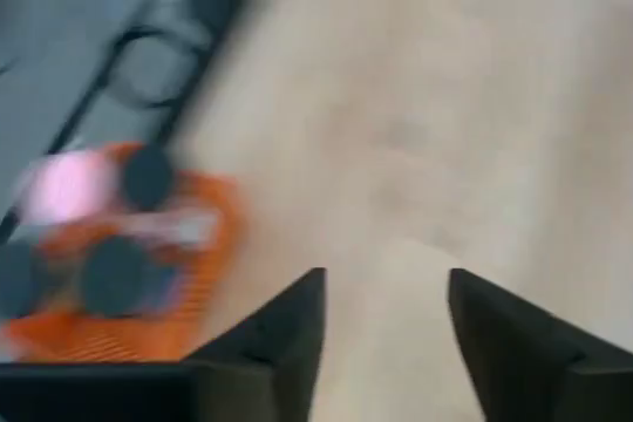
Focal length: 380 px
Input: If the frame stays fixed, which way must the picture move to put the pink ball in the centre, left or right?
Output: right
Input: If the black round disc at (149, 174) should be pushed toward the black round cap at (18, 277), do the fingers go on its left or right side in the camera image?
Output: right
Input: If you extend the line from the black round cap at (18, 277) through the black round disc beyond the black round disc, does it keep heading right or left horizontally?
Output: right
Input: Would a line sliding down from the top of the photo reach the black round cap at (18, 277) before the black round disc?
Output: no
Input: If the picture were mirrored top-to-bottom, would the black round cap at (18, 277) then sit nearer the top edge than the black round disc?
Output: yes
